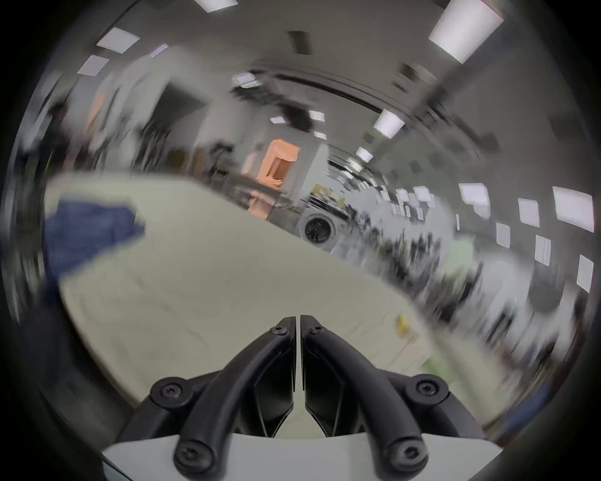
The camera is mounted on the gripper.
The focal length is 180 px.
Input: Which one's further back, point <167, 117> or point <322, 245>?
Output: The farther one is point <167, 117>.
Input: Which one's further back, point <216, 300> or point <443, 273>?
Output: The farther one is point <443, 273>.
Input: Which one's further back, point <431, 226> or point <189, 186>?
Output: The farther one is point <431, 226>.
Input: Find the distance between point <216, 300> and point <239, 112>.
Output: 7.4 metres or so.
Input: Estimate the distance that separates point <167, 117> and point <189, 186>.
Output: That's roughly 6.4 metres.
